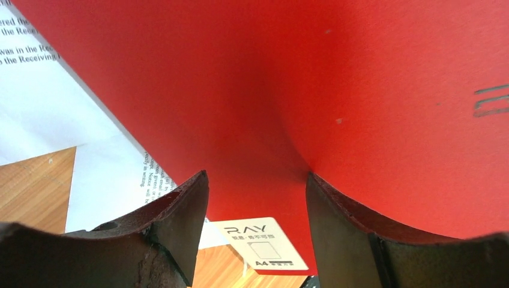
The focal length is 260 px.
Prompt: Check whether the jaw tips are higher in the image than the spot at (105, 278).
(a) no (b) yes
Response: (b)

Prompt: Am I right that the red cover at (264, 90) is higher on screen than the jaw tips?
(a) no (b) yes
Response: (b)

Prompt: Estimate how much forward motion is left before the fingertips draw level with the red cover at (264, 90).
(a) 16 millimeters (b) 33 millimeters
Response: (a)

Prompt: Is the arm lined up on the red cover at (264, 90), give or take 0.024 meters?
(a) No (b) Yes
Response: (a)

